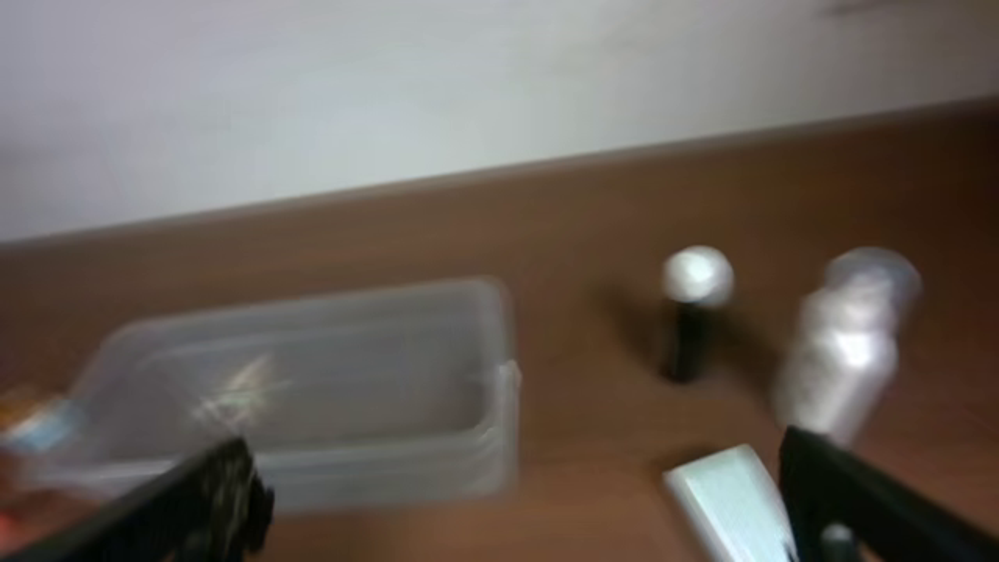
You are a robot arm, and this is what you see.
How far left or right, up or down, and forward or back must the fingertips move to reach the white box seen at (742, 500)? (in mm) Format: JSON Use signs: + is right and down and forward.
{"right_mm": 149, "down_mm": 178, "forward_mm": 151}

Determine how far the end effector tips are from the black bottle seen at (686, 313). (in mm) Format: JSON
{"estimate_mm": 281}

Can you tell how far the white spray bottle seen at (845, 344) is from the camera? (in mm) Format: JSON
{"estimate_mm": 292}

